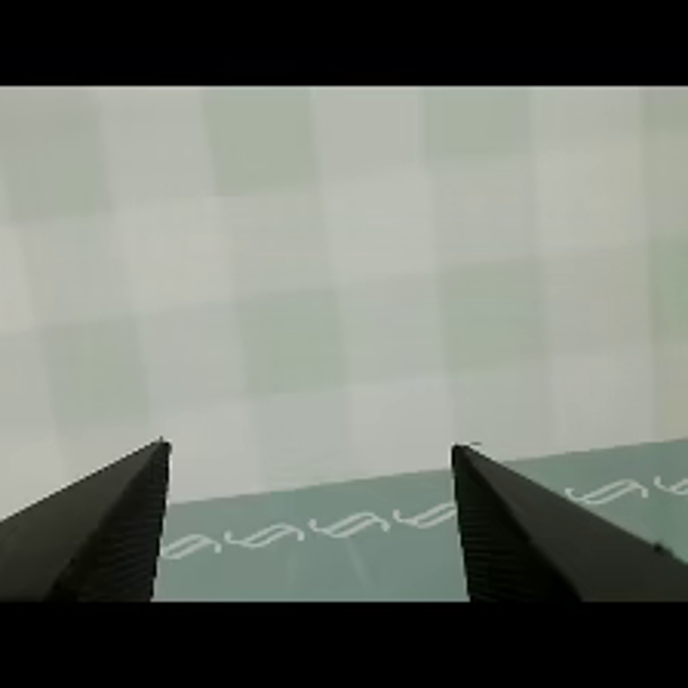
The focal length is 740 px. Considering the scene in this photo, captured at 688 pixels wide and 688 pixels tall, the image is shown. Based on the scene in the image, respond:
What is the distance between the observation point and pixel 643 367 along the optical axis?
0.28m

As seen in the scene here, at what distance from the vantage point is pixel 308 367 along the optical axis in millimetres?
283

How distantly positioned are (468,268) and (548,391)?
0.187 ft

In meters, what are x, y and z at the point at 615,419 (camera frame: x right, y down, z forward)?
(0.114, 0.024, 0.284)

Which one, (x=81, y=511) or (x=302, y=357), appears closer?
(x=81, y=511)

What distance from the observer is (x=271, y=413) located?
287mm

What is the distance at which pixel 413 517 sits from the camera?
11.54 inches

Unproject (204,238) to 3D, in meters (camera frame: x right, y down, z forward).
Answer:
(-0.043, -0.044, 0.275)

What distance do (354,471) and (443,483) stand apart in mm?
35

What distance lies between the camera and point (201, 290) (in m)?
0.28

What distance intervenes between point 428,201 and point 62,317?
14.5 cm

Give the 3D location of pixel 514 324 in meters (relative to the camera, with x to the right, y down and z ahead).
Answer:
(0.073, -0.012, 0.279)

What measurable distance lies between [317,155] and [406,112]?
35mm

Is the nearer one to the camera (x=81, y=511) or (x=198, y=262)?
(x=81, y=511)

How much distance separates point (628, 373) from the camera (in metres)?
0.28

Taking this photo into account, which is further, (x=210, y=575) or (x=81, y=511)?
(x=210, y=575)

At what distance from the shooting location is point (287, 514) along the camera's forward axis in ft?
0.96

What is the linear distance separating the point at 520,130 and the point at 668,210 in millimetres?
62

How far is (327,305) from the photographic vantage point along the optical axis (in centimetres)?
27.9

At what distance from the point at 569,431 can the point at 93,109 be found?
216 mm

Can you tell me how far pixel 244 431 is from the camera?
288 millimetres
